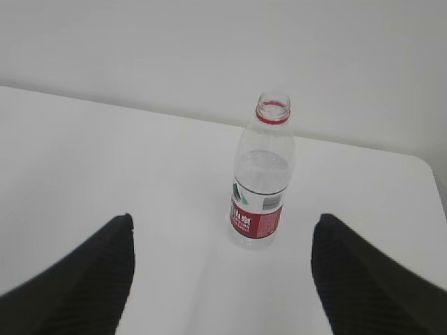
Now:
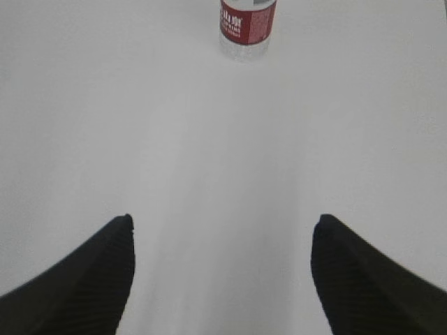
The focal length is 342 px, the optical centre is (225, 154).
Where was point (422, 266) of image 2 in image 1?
out of view
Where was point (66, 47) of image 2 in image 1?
[85, 228]
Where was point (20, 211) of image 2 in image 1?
out of view
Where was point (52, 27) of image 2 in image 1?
[76, 207]
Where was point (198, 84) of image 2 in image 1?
[206, 273]
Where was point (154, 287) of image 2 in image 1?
out of view
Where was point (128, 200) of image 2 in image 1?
out of view
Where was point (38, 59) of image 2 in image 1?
[56, 239]
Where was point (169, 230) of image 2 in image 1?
out of view
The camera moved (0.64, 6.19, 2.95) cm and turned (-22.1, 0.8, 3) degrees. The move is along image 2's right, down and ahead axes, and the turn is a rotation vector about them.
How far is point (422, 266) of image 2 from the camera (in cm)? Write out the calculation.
In image 1: out of view, so can't triangulate
Depth by eye ≈ 33.6 cm
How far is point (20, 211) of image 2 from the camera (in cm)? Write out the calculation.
In image 1: out of view, so can't triangulate
Depth by eye ≈ 34.9 cm
